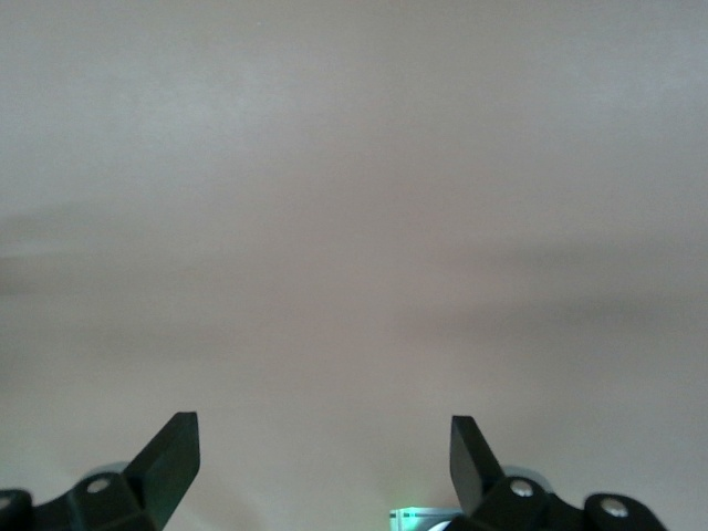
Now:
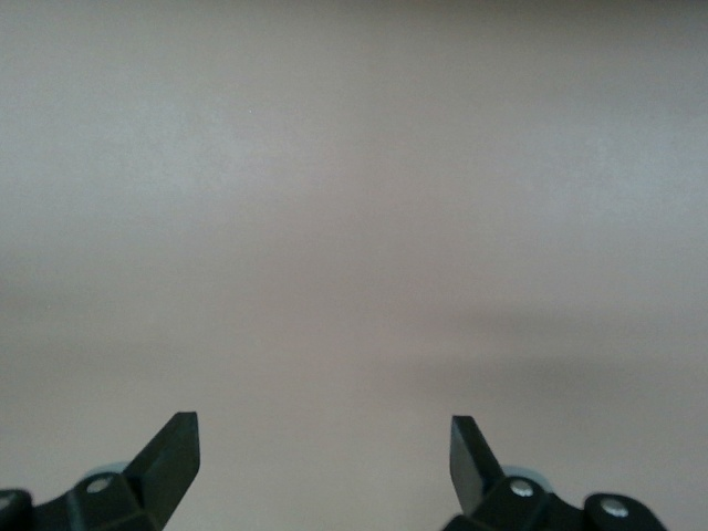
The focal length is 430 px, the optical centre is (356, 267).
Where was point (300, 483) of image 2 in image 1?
[354, 407]
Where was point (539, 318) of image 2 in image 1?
[591, 218]
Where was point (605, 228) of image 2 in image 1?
[665, 110]
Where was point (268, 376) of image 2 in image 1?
[311, 306]
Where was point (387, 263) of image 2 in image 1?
[423, 176]
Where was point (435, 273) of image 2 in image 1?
[475, 182]
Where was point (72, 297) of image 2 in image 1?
[108, 245]
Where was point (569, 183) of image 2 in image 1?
[622, 61]
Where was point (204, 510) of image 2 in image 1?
[264, 438]
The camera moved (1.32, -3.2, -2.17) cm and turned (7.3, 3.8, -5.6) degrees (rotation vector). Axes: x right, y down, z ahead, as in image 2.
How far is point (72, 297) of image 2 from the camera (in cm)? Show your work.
Match in image 1: (108, 245)
Lens distortion: small
Corrected for the turn = (108, 245) rotated by (-7.3, -3.8, 5.6) degrees = (70, 273)
Parallax in y = 273 − 297 = -24 px
Pixels from centre = 273 − 267 = 6 px
Depth = (focal length × move down − pixels from centre × move ahead) ÷ parallax = (430 × (-3.2) − 6 × (-2.17)) ÷ (-24) = (-1376 − (-13.02)) ÷ (-24) = -1362.98 ÷ (-24) = 56.8 cm
